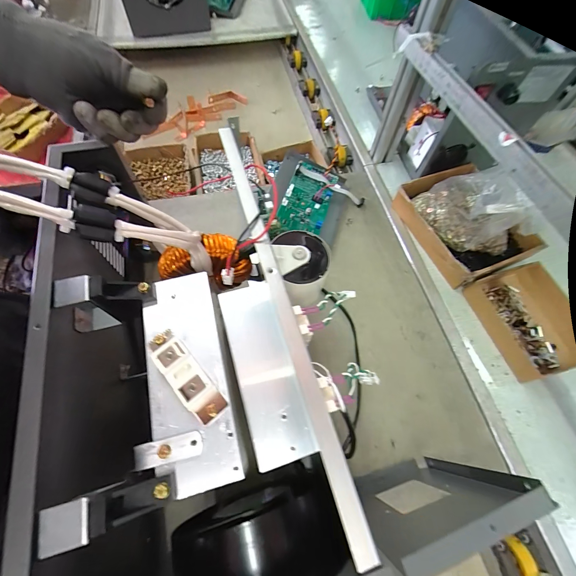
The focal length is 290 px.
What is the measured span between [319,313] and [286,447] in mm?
142

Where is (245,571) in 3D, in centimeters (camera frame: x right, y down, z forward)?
(-3.4, 22.7, 23.3)

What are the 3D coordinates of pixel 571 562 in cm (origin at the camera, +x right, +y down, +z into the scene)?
(35.3, 34.1, 36.1)

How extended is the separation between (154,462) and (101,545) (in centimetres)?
22.3

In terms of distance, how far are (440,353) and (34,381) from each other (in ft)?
1.662

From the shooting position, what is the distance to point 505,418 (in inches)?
16.96

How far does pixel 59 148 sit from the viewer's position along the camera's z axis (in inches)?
12.32

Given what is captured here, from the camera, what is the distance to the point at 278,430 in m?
0.244

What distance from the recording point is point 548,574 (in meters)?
0.367

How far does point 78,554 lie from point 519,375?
640mm

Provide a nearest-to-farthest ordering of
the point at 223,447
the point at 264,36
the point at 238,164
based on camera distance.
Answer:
the point at 223,447, the point at 238,164, the point at 264,36

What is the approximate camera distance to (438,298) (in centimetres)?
51.1

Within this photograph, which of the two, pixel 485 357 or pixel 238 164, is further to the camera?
pixel 485 357

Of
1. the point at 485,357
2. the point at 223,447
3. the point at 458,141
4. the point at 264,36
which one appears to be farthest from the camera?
the point at 264,36

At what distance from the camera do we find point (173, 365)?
0.812 feet

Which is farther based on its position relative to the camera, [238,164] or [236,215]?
[236,215]

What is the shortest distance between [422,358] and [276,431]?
12.60 inches

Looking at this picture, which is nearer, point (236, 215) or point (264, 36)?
point (236, 215)

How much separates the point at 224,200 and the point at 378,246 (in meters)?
0.321

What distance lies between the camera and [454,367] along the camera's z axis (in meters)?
0.461

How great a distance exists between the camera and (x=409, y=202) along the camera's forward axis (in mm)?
541

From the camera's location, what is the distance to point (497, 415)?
1.415 feet

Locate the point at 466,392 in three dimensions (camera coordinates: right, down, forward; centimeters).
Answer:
(27.3, 16.1, 44.4)
